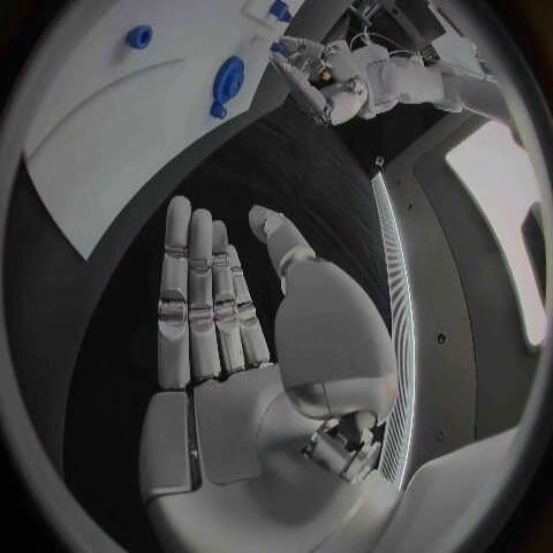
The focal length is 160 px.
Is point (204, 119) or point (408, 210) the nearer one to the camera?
point (204, 119)

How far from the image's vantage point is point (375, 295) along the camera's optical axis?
47.92 inches

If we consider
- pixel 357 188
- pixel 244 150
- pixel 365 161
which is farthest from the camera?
pixel 365 161

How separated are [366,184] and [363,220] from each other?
106.0cm

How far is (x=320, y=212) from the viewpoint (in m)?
1.09

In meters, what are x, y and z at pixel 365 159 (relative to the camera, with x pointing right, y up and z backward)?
(1.650, 1.658, -2.184)

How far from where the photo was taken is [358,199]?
1.65 metres

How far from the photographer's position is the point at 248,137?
93.3 cm

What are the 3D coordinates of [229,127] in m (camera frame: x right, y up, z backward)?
(-0.108, 0.296, -0.311)

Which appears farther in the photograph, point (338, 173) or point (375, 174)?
point (375, 174)

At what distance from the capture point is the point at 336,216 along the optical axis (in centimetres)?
121.3

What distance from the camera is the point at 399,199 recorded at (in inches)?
65.97

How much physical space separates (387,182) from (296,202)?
2.18 m

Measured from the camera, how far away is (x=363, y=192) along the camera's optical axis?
1.86m

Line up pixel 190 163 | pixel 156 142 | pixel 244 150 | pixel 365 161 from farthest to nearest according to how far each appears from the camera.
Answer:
pixel 365 161
pixel 244 150
pixel 190 163
pixel 156 142

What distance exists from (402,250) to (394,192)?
2.854 ft

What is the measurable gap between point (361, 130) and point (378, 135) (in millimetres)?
298

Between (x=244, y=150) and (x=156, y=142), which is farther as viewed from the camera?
(x=244, y=150)

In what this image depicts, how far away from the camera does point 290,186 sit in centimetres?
100.1

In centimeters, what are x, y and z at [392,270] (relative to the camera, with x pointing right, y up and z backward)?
(141.9, 5.0, -152.8)

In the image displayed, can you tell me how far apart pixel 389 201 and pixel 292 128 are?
170.0 cm

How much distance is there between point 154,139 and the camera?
0.369 feet

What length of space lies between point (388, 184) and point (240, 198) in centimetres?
251.0
